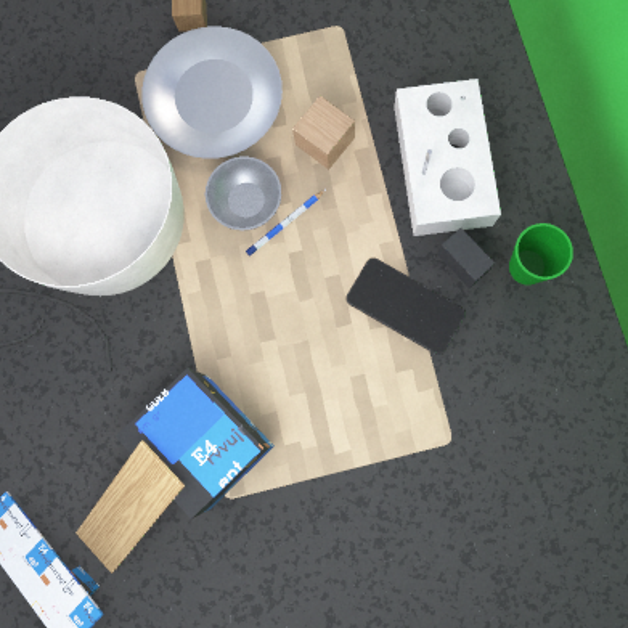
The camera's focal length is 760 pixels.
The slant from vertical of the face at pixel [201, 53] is 70 degrees.
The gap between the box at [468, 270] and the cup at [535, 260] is 21 millimetres.
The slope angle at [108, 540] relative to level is 41 degrees.
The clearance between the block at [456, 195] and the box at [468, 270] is 9 millimetres.
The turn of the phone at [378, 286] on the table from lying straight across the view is 31 degrees.
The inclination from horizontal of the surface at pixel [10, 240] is 84 degrees.
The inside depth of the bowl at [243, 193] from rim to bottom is 28 millimetres.
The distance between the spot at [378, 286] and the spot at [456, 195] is 153 millimetres.
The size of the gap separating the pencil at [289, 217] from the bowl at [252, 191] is 14 millimetres.
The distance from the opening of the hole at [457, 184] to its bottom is 36 millimetres.
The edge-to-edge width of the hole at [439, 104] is 33 millimetres.
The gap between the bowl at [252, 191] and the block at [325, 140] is 49 millimetres.
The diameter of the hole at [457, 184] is 43 millimetres.
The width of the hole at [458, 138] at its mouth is 27 millimetres.
